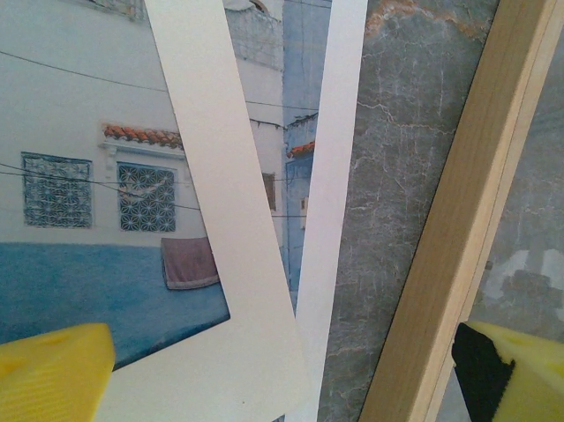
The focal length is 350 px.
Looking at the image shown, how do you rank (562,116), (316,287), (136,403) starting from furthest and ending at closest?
(562,116), (316,287), (136,403)

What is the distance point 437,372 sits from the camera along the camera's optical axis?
0.509ft

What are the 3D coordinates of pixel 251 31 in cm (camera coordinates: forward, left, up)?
(11.9, 1.0, 6.2)

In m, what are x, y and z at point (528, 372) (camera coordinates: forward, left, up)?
(0.067, -0.047, -0.031)

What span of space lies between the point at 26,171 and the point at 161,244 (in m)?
0.04

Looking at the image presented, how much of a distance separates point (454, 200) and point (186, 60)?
0.442ft

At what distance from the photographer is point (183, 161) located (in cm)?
11.3

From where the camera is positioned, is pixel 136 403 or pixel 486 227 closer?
pixel 136 403

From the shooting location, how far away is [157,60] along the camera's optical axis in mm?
106

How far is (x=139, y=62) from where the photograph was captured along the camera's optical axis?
10.3 cm

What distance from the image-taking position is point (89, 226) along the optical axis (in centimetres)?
10.2

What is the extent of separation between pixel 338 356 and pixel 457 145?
12.0 centimetres

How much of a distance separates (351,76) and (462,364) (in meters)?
0.11

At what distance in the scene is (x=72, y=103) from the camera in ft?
0.32

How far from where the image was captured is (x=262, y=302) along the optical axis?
0.432ft

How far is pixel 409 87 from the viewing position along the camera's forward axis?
0.16 m

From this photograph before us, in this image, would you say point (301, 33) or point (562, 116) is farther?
point (562, 116)

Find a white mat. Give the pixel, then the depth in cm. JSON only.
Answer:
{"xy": [221, 176], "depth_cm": 11.9}
